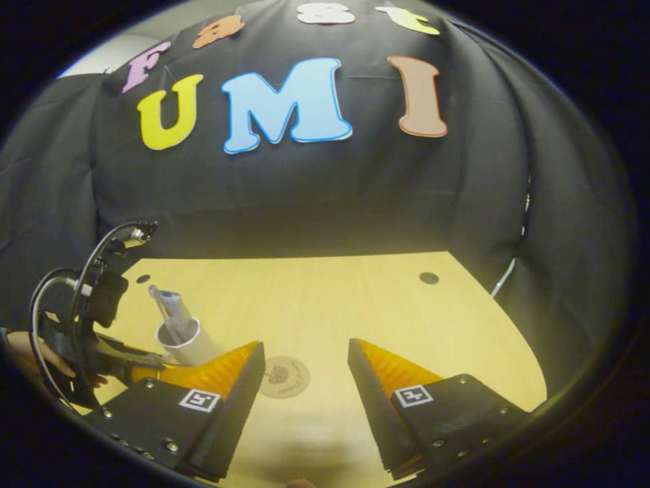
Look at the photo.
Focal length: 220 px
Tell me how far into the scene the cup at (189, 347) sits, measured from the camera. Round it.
22 centimetres
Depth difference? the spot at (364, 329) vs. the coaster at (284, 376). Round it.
11 centimetres
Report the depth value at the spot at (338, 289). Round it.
49 centimetres
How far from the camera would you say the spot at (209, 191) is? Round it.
56 centimetres
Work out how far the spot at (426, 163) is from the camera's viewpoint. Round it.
50 centimetres
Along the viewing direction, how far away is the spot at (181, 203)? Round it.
57 centimetres
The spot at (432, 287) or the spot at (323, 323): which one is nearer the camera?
The spot at (323, 323)
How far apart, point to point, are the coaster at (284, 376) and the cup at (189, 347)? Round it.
15 centimetres
